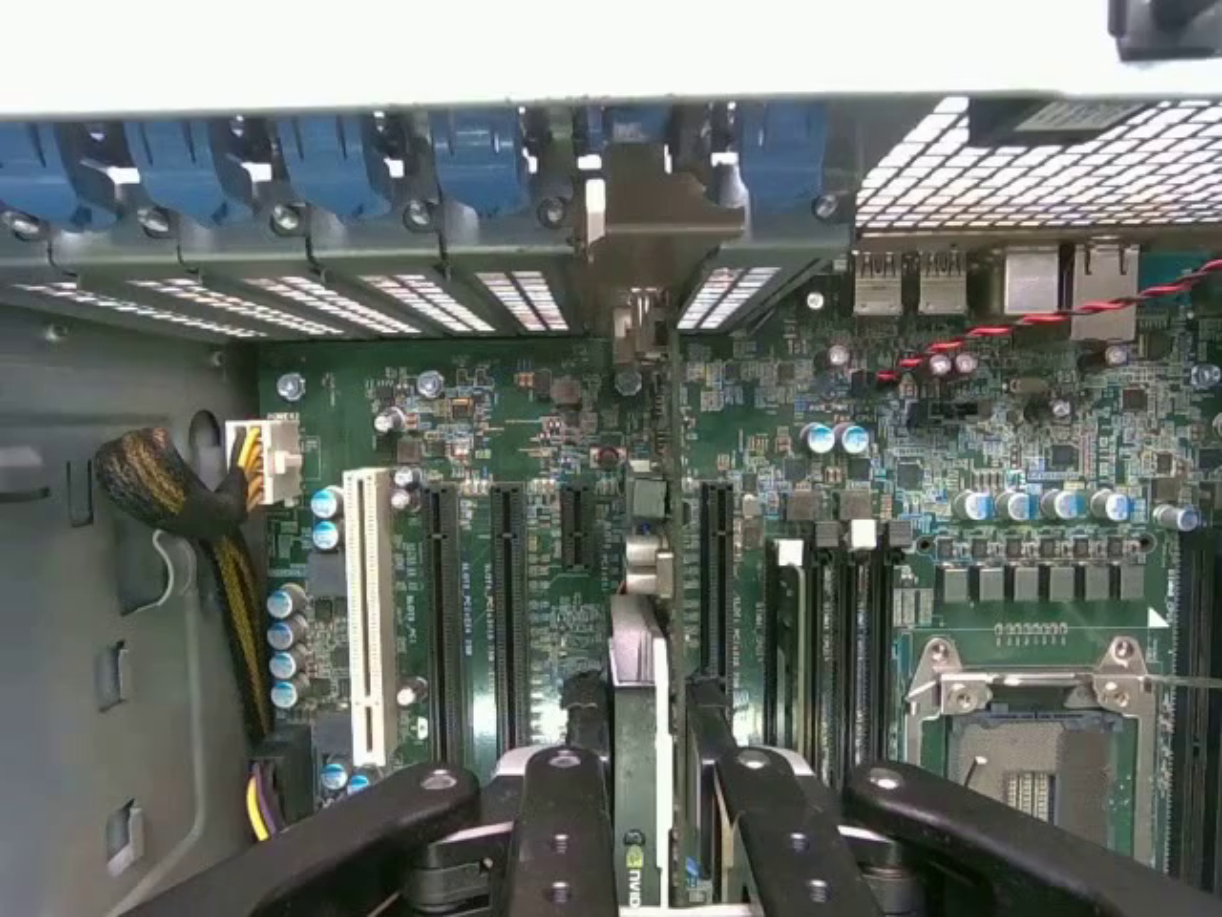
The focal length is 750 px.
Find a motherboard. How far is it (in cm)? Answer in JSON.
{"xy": [898, 526], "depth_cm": 20.3}
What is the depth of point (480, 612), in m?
0.23
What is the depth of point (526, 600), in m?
0.23
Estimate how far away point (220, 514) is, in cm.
17.1
